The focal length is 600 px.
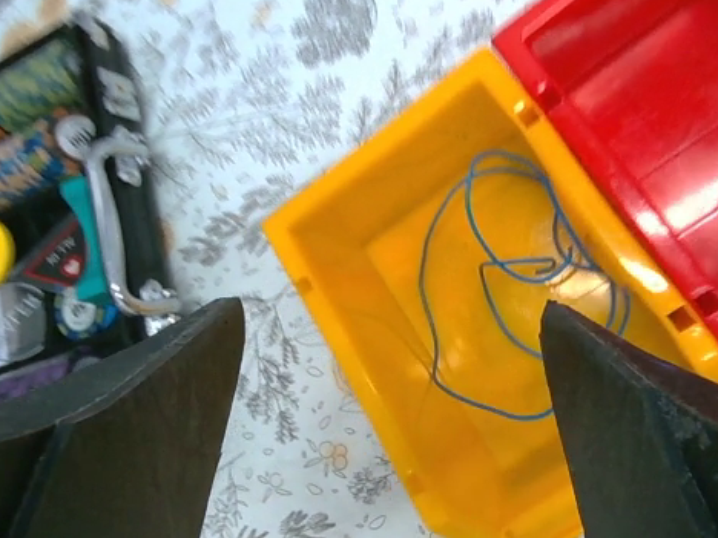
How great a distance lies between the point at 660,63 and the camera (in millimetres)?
266

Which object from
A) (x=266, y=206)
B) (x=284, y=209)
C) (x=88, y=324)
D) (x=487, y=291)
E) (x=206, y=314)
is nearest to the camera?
(x=206, y=314)

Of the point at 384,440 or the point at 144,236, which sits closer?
the point at 384,440

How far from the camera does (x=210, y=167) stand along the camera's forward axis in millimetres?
371

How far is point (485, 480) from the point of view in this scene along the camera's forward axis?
265mm

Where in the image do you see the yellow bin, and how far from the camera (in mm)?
[379, 376], 242 mm

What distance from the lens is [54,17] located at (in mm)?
437

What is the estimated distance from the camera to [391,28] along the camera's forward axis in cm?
32.5

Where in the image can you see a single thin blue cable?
(526, 279)

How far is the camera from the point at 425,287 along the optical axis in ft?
1.01

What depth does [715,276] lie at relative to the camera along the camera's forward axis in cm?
25.3

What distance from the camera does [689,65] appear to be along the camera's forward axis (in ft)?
0.85

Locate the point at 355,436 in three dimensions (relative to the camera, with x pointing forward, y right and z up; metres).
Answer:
(0.322, -0.002, -0.088)

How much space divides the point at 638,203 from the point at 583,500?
11.7cm

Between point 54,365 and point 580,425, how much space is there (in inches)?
12.76

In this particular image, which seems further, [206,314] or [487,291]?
[487,291]

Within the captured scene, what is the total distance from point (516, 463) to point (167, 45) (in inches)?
12.90

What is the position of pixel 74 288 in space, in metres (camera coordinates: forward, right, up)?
(0.384, -0.176, -0.012)

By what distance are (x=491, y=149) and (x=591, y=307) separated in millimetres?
88
